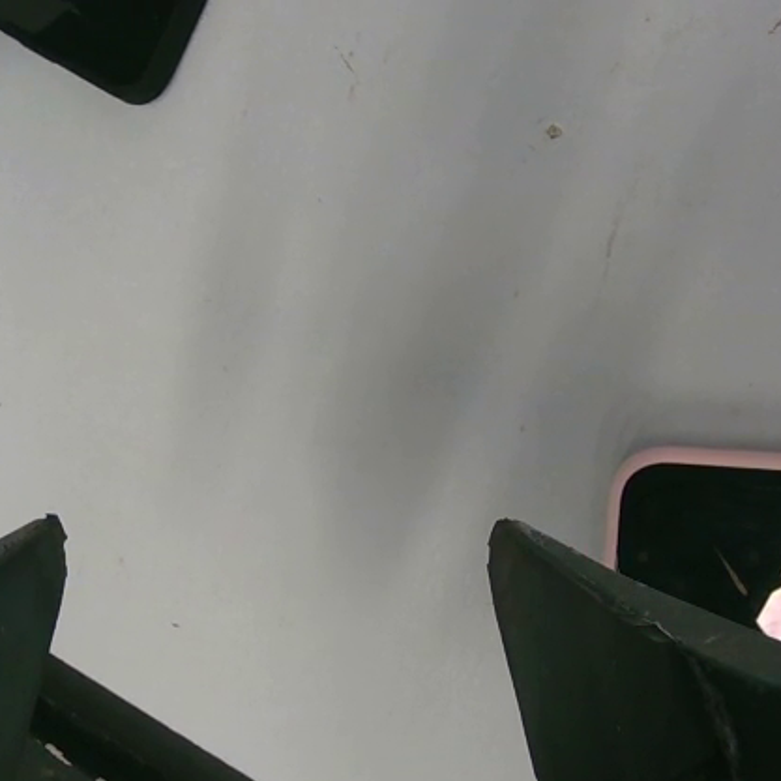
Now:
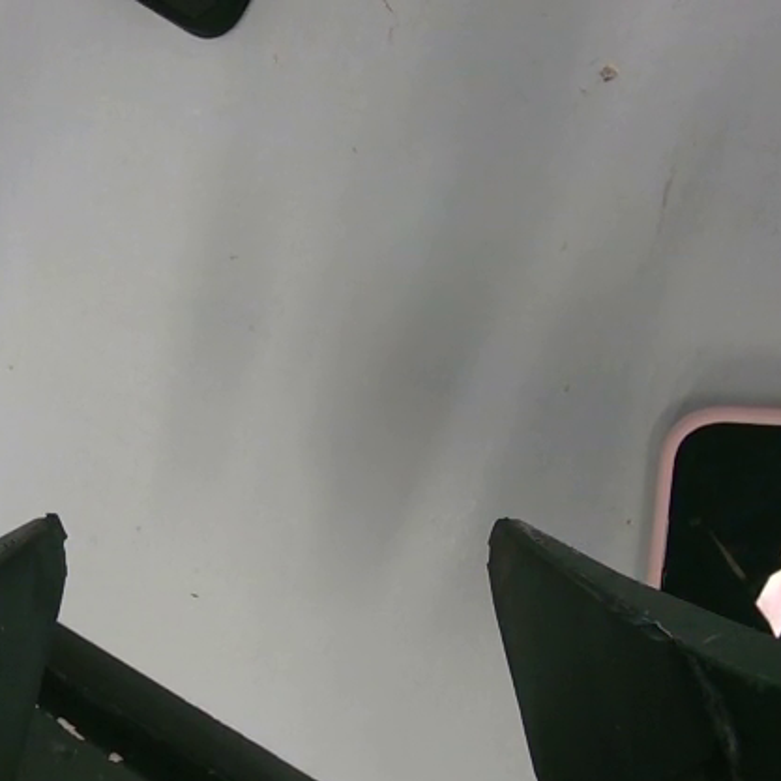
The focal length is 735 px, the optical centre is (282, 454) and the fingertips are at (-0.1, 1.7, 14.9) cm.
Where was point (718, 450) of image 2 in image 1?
[663, 489]
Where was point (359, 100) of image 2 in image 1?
[324, 153]
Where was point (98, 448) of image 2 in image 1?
[87, 479]
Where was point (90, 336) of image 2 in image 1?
[77, 372]
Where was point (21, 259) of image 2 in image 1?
[8, 301]
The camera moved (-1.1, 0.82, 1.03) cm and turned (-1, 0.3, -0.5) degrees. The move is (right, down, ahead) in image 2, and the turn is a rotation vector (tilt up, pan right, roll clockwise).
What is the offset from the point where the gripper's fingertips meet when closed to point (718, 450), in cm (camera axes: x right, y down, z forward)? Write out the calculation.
Same point in image 1: (663, 489)
Lens distortion: small
Corrected for the turn = (663, 489) rotated by (1, -0.3, 0.5) degrees = (658, 479)
Parallax in x = 658 - 718 = -60 px
Pixels from centre = 658 - 282 = 376 px
Depth = (focal length * move right - pixels from centre * move ahead) / parallax = (735 * (-1.1) - 376 * 1.03) / (-60) = (-808.5 - 387.28) / (-60) = -1195.78 / (-60) = 19.9 cm
Right of the camera = (x - centre x) * depth / focal length = (718 - 282) * 19.9 / 735 = 11.8 cm
Down from the camera = (y - centre y) * depth / focal length = (450 - 454) * 19.9 / 735 = -0.1 cm
From the fingertips = (right, down, depth) - fingertips = (11.8, -0.1, 19.9) - (-0.1, 1.7, 14.9) = (11.9, -1.8, 5.0) cm
Between the fingers? no
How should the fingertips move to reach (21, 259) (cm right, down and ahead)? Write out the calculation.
Same point in image 1: (8, 301)
Lens distortion: small
Corrected for the turn = (8, 301) rotated by (1, -0.3, 0.5) degrees = (4, 285)
Parallax in y = 285 - 259 = 26 px
Pixels from centre = 285 - 454 = -169 px
Depth = (focal length * move down - pixels from centre * move ahead) / parallax = (735 * 0.82 - (-169) * 1.03) / 26 = (602.7 - (-174.07)) / 26 = 776.77 / 26 = 29.9 cm
Right of the camera = (x - centre x) * depth / focal length = (21 - 282) * 29.9 / 735 = -10.6 cm
Down from the camera = (y - centre y) * depth / focal length = (259 - 454) * 29.9 / 735 = -7.9 cm
From the fingertips = (right, down, depth) - fingertips = (-10.6, -7.9, 29.9) - (-0.1, 1.7, 14.9) = (-10.5, -9.6, 15.0) cm
Between the fingers? no
